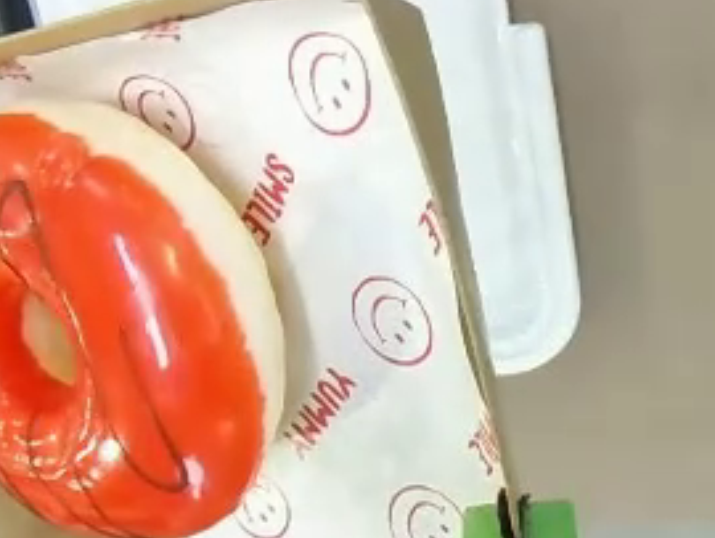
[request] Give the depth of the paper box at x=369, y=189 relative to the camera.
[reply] 0.158 meters.
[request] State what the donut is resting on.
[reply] White paper with red smiley faces
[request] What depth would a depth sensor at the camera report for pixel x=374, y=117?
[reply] 0.153 meters.
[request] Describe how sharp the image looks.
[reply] Somewhat soft and slightly blurry
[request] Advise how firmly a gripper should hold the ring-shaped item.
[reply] Gently, to avoid squashing it
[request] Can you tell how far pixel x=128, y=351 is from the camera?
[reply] 0.158 meters.
